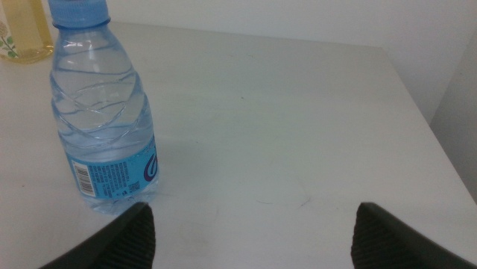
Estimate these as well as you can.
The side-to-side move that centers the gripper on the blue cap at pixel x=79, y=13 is 94 mm left.
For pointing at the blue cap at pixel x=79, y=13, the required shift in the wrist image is up.
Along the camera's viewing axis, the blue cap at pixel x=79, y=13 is 186 mm out.
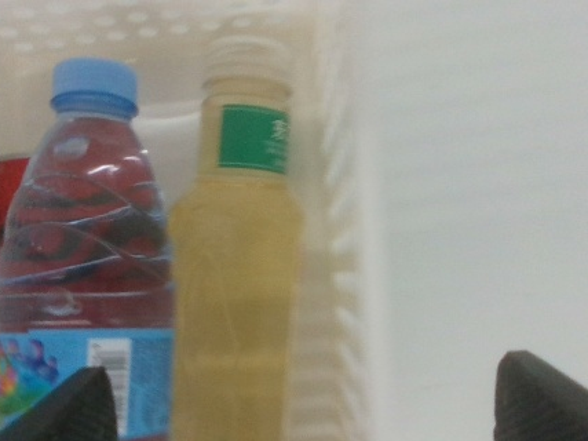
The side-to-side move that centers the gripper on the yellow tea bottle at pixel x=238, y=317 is 24 mm left.
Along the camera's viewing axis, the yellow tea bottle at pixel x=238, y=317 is 241 mm out.
